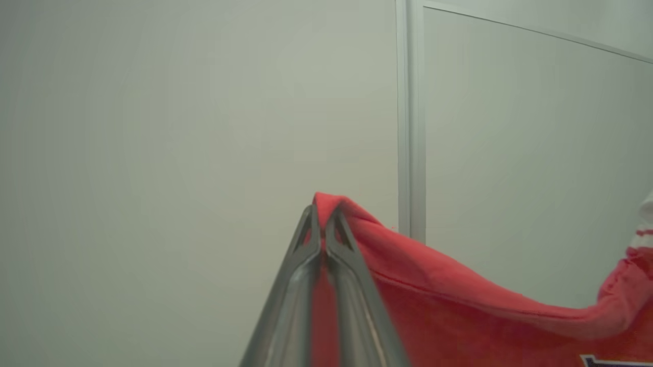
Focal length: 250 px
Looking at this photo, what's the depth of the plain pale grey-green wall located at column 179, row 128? around 16.7 inches
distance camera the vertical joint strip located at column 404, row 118 around 21.9 inches
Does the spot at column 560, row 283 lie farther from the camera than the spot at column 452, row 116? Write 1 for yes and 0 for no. 1
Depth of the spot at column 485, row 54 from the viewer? around 23.7 inches
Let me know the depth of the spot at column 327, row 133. around 19.8 inches
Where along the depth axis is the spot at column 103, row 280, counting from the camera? around 15.5 inches
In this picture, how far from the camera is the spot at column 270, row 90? around 18.4 inches
